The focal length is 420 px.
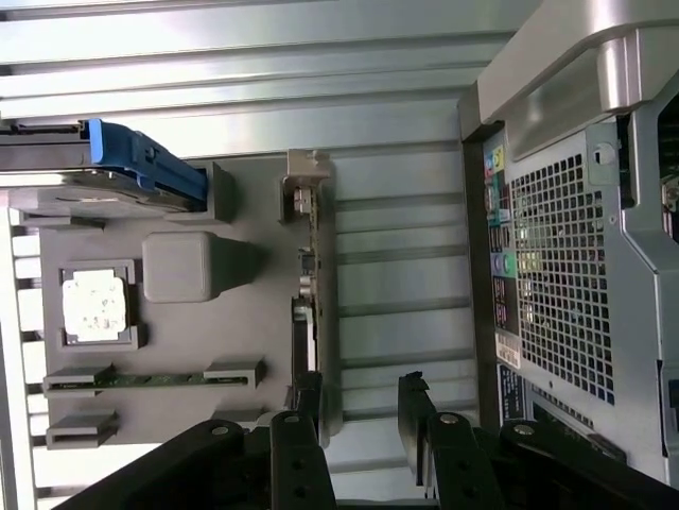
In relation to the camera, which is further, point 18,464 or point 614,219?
point 18,464

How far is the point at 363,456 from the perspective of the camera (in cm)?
31.9

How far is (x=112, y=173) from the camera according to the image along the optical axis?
167 mm

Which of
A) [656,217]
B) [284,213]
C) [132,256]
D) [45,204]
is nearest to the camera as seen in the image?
[656,217]

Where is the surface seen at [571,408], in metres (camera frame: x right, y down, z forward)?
(0.118, 0.075, 0.209)

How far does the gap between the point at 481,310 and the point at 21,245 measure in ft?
1.14

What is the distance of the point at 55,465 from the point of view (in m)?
0.32

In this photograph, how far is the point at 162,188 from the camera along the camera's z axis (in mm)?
212

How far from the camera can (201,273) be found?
168 millimetres

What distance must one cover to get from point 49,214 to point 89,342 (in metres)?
0.10

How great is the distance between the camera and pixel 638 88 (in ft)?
0.50

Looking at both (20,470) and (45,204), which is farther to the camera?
(20,470)

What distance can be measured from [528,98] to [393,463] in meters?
0.27

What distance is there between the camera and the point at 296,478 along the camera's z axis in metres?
0.08

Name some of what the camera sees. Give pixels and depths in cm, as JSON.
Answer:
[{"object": "computer case", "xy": [573, 265], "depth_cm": 19.8}, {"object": "gpu", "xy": [314, 278], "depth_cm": 23.3}]

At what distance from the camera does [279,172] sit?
1.018 ft

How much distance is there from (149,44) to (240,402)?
0.28 meters

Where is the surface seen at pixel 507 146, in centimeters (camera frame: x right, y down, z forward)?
(10.6, -7.1, 26.0)
